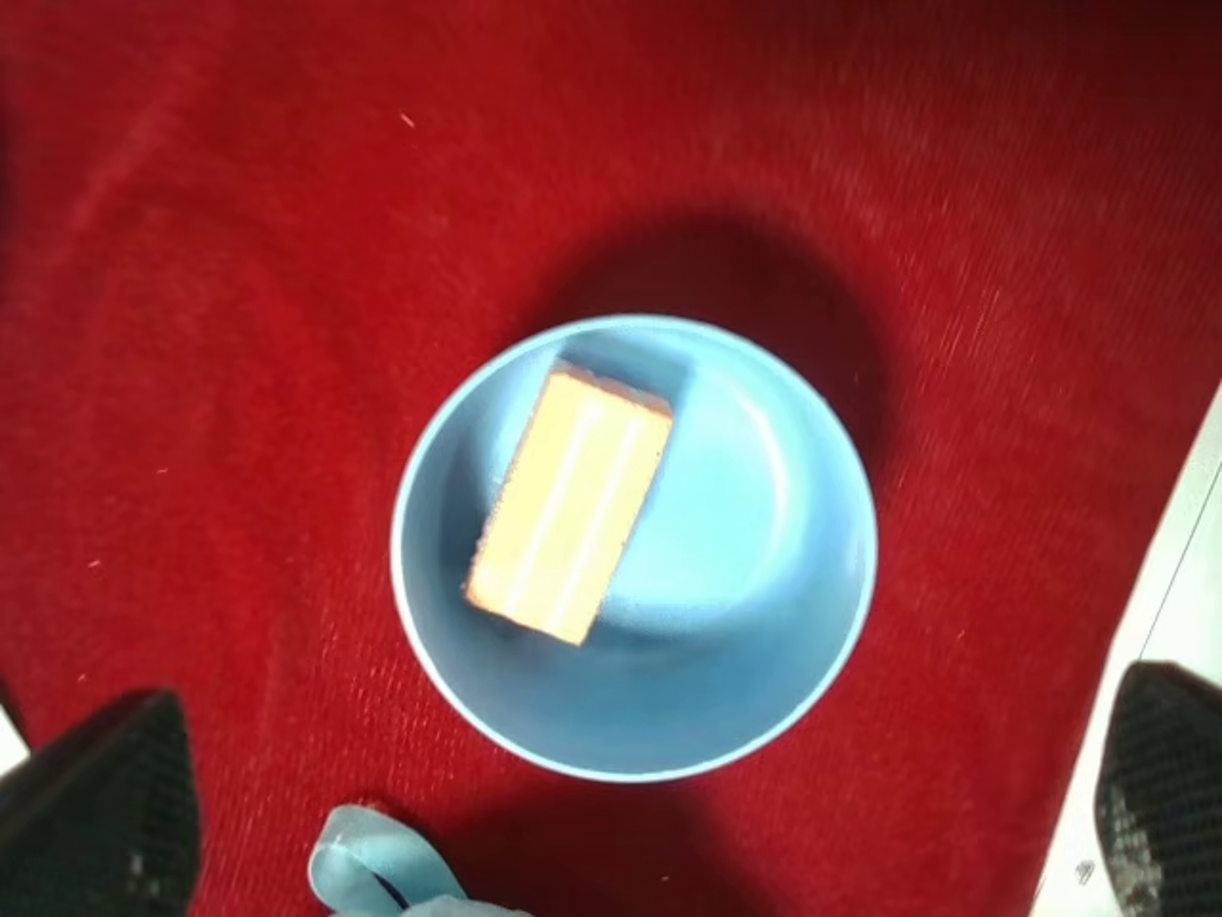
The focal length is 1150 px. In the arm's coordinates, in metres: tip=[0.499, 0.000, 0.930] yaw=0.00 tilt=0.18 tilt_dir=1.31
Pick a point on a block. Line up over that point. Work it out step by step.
Block: pixel (587, 459)
Where the gripper would land: (599, 428)
Offset right in the picture: about -0.004 m
Offset up in the picture: about -0.008 m
Picture right, in the arm's axes = (cos(yaw), sin(yaw)) = (cos(0.00), sin(0.00)) = (1.000, 0.000)
Picture up, in the arm's axes = (-sin(yaw), cos(yaw)) = (0.000, 1.000)
Move = offset right * picture right + offset up * picture up = -0.004 * (1.000, 0.000) + (-0.008) * (0.000, 1.000) = (-0.004, -0.008) m
Goal = tip + move = (0.499, 0.000) + (-0.004, -0.008) = (0.495, -0.008) m
Length of the move = sqrt((-0.004)^2 + (-0.008)^2) = 0.009 m
Already lined up (within 0.02 m)? 0.009 < 0.02, so yes
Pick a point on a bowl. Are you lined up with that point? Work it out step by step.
Bowl: pixel (732, 619)
Where the gripper would land: (599, 428)
Offset right in the picture: about 0.038 m
Offset up in the picture: about -0.062 m
Picture right, in the arm's axes = (cos(yaw), sin(yaw)) = (cos(0.00), sin(0.00)) = (1.000, 0.000)
Picture up, in the arm's axes = (-sin(yaw), cos(yaw)) = (0.000, 1.000)
Move = offset right * picture right + offset up * picture up = 0.038 * (1.000, 0.000) + (-0.062) * (0.000, 1.000) = (0.038, -0.062) m
Goal = tip + move = (0.499, 0.000) + (0.038, -0.062) = (0.537, -0.062) m
Length of the move = sqrt(0.038^2 + (-0.062)^2) = 0.073 m
Lined up (within 0.02 m)? 0.073 >= 0.02, so no
